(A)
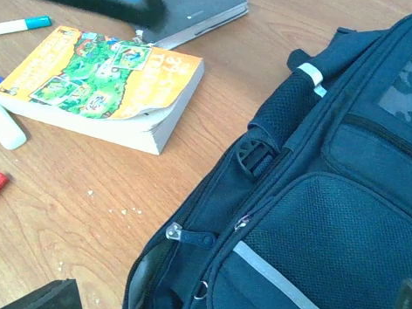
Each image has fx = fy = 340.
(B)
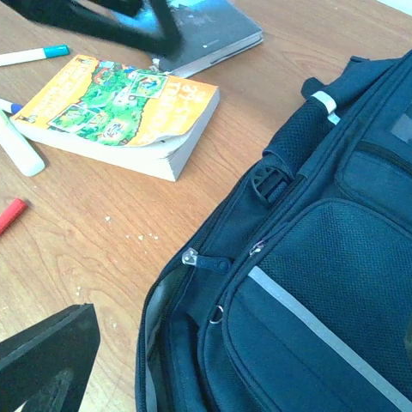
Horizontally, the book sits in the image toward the left.
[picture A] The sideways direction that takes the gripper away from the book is right.
